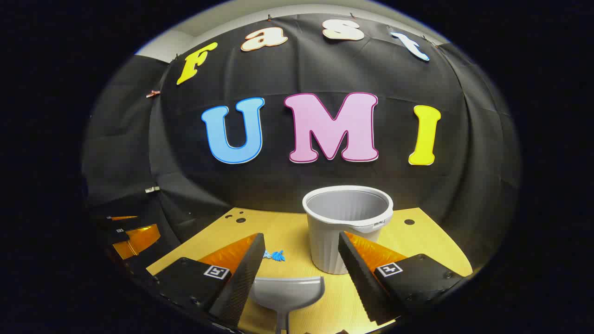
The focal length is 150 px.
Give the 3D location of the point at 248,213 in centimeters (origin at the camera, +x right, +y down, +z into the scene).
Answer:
(-27.1, 26.8, 76.2)

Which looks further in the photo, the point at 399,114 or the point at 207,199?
the point at 207,199

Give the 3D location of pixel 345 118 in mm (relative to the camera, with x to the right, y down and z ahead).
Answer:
(181, -227, 512)

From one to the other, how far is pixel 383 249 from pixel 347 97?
22.50 inches

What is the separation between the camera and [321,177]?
0.617 meters

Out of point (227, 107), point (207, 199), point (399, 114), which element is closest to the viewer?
point (399, 114)

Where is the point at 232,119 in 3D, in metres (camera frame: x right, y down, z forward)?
(-0.304, -0.266, 0.602)

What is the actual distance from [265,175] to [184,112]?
26.41 inches

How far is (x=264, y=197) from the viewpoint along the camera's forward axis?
704 millimetres

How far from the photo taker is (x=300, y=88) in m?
0.512

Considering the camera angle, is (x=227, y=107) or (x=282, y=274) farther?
(x=227, y=107)

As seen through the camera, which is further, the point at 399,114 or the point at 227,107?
the point at 227,107

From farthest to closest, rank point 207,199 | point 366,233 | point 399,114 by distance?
point 207,199, point 399,114, point 366,233

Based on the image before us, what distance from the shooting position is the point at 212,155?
67.2 cm

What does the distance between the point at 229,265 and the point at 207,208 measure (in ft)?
2.805

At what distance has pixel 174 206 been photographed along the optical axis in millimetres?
638

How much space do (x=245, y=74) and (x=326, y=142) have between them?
0.527m

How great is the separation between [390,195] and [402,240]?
258mm

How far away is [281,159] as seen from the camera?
62.4 centimetres

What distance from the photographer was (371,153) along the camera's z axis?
0.535m

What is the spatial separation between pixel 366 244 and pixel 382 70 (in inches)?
27.70

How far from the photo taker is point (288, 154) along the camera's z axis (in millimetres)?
613

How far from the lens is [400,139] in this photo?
491mm
